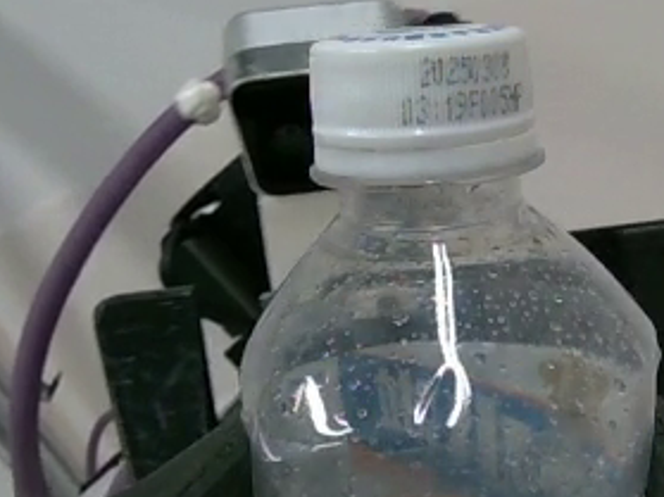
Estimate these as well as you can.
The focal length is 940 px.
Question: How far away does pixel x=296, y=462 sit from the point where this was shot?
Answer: 11.5 centimeters.

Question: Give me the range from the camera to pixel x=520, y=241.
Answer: 12.3 centimeters.

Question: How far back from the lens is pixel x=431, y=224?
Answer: 12.2 centimeters.

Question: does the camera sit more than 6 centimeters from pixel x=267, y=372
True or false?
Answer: True.

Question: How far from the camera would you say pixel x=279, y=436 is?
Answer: 11.8 centimeters.

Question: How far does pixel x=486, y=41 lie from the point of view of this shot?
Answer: 12.0 centimeters.

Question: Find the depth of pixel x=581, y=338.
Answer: 11.6 centimeters.

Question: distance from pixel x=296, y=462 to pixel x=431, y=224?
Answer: 3.4 centimeters.

